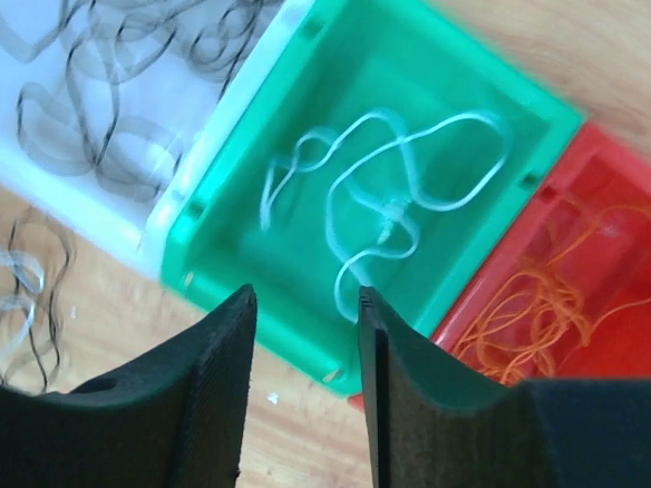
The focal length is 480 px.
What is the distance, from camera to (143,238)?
22.7 cm

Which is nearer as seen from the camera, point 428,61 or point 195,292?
point 428,61

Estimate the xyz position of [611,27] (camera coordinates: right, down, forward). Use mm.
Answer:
(163, -123, 267)

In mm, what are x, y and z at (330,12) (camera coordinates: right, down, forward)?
(2, -94, 192)

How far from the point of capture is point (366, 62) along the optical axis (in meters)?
0.267

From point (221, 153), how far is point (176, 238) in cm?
4.2

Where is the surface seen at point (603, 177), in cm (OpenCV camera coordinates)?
(13.0, -3.1, 22.2)

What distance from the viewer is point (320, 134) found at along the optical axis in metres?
0.273

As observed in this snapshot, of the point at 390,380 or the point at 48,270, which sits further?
the point at 48,270

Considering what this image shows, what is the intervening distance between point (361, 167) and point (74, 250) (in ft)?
0.589

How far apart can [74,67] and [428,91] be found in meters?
0.199

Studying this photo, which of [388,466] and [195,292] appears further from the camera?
[195,292]

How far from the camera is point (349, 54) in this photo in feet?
0.835

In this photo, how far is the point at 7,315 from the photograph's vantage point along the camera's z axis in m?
0.295

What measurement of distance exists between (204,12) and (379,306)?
0.217m

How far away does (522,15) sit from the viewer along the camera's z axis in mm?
266

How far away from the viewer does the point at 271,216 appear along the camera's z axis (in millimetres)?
281

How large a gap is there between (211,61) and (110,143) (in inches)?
2.93

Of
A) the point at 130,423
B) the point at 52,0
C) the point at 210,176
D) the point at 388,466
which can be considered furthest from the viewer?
the point at 52,0

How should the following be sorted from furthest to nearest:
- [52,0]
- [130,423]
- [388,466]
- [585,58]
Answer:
[585,58] > [52,0] > [388,466] > [130,423]

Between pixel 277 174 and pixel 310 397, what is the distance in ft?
0.461

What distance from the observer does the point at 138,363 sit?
88 mm

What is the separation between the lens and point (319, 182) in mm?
279
